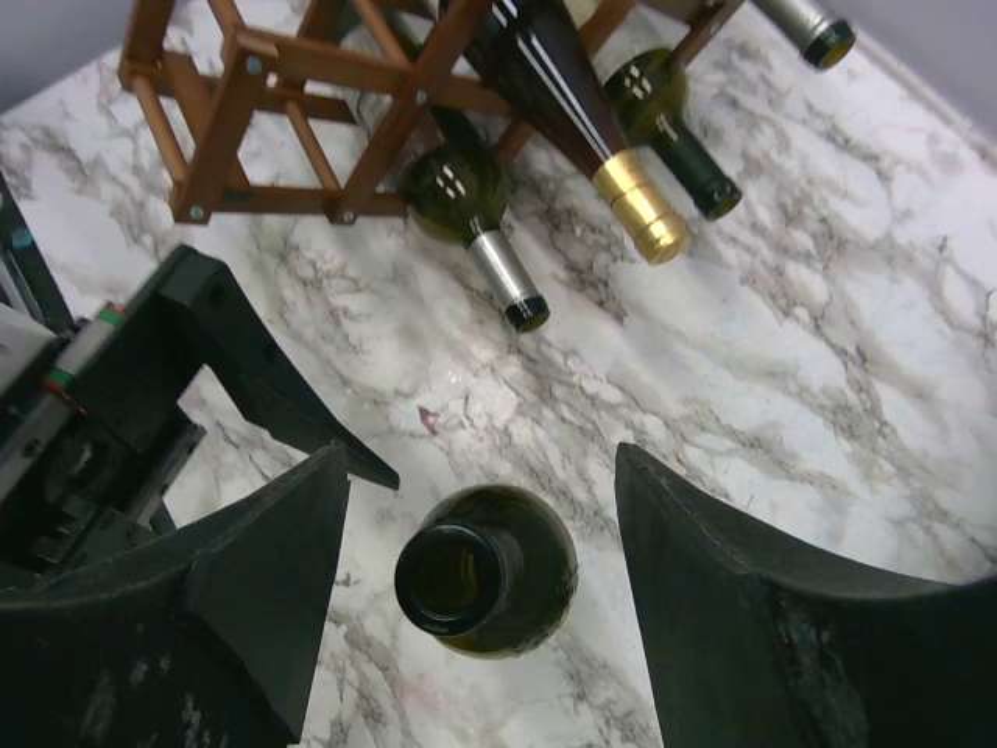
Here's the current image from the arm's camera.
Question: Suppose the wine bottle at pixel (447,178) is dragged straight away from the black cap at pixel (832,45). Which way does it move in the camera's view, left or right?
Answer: left

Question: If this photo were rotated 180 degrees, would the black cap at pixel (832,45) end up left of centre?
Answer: yes

